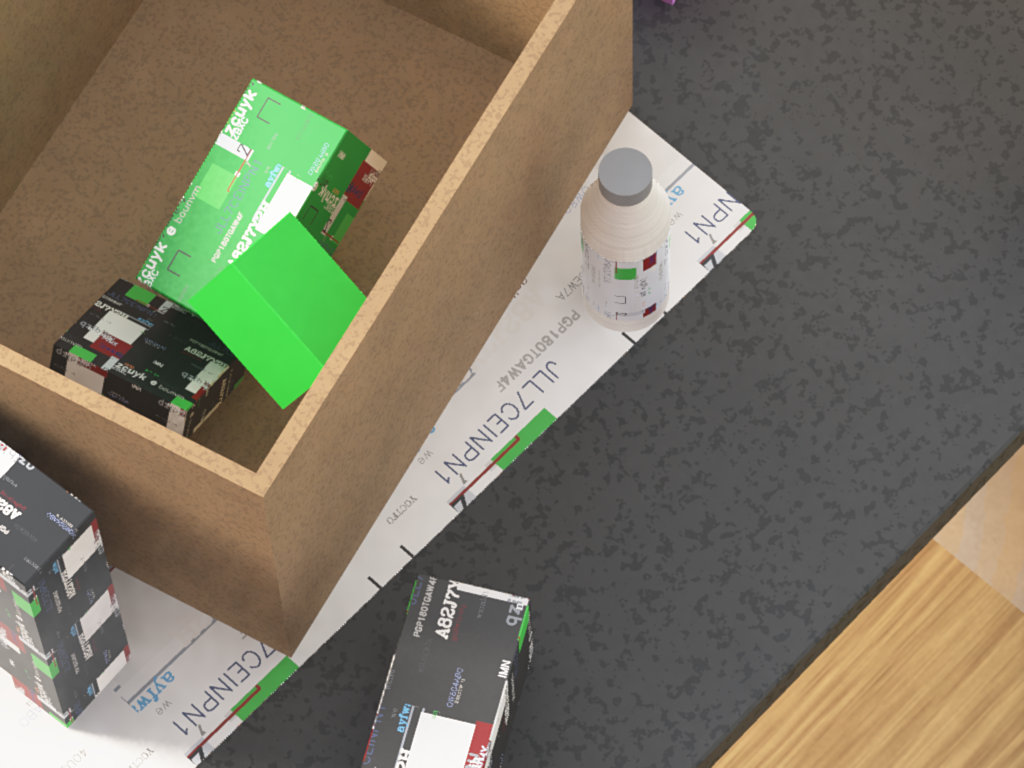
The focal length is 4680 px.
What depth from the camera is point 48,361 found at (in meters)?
2.692

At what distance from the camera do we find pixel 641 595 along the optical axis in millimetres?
2625

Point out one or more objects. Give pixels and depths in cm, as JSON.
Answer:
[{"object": "block", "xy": [281, 308], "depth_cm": 252.4}, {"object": "bottle", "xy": [625, 243], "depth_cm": 259.8}]

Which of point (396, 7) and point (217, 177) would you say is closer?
point (217, 177)

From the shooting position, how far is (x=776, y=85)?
2.764 m

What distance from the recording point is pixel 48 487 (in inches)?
95.96

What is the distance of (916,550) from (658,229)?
0.784 ft

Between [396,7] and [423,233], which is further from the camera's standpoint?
[396,7]

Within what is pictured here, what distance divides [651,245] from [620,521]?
161 millimetres

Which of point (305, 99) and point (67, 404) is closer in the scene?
point (67, 404)

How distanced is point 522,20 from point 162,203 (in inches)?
9.29

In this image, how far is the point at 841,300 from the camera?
2.702 m

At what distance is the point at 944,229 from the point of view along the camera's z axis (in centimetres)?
272.0

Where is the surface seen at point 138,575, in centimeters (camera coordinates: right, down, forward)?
(-21.0, 10.8, 262.9)

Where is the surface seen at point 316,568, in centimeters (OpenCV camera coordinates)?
(-10.8, 10.2, 257.6)

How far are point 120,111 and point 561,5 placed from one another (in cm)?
34.6

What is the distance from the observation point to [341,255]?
271.7cm

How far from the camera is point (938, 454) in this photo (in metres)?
2.658
